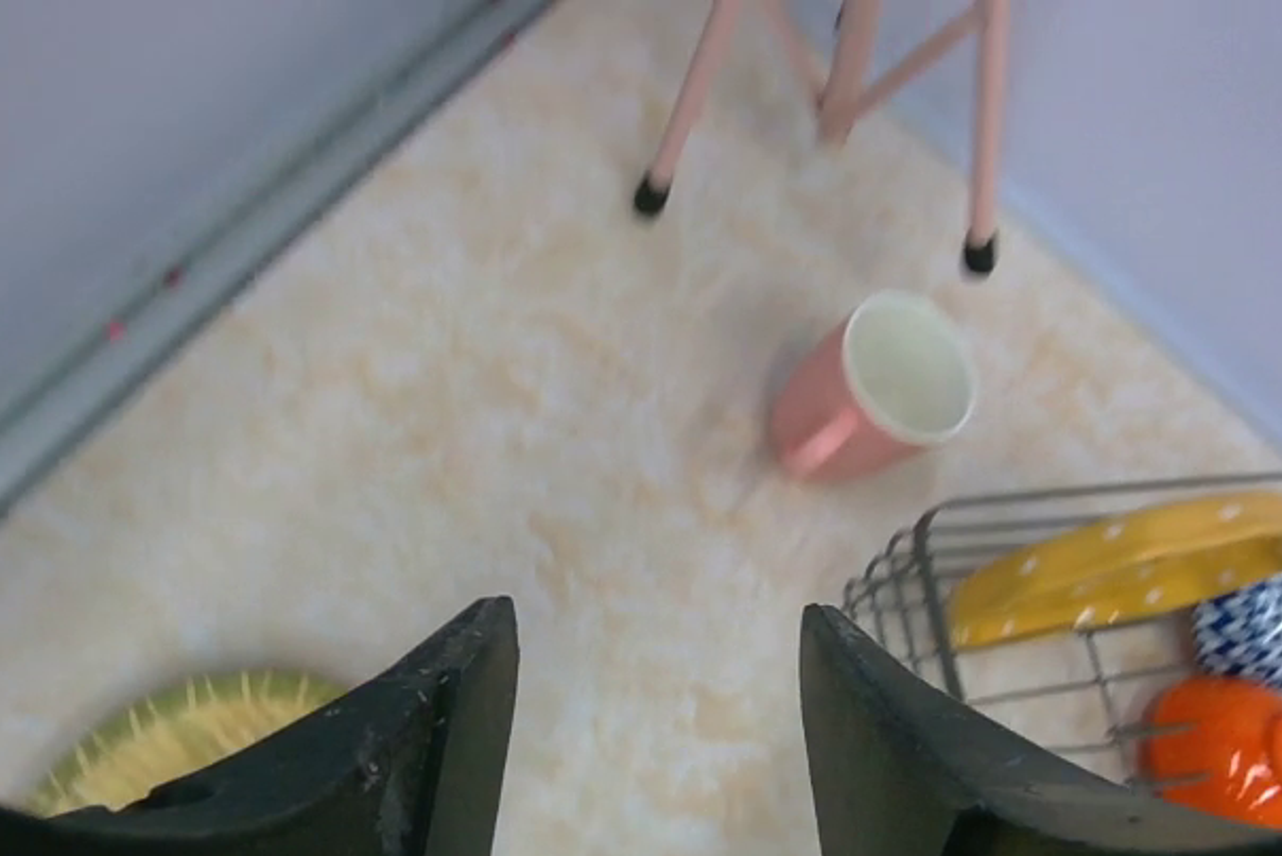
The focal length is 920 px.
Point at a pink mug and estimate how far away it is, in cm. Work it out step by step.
Location: (826, 425)
Edges: (771, 428), (962, 344)
Size in pixels = sqrt((962 - 771)^2 + (428 - 344)^2) = 209 px
Physical size ≈ 11.1 cm
Depth = focal length * physical size / size in pixels = 920 * 11.1 / 209 = 48.9 cm
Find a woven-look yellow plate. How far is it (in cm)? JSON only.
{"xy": [1164, 546], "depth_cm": 39.3}
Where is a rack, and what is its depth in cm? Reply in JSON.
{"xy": [1064, 689], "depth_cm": 57.2}
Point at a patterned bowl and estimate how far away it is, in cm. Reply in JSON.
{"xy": [1276, 631], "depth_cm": 56.0}
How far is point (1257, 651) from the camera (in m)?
0.566
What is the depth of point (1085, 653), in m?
0.588
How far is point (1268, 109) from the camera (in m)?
0.582
